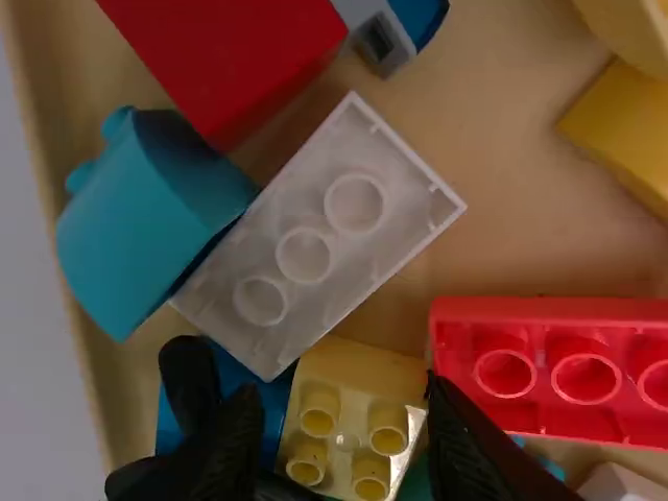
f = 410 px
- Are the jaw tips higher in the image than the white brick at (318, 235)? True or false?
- False
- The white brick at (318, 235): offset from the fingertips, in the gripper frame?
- Left 6 mm, then up 39 mm, then forward 8 mm
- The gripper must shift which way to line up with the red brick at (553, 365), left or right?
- Right
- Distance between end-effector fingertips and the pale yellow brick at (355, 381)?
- Roughly 5 mm
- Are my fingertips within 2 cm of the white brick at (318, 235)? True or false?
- False
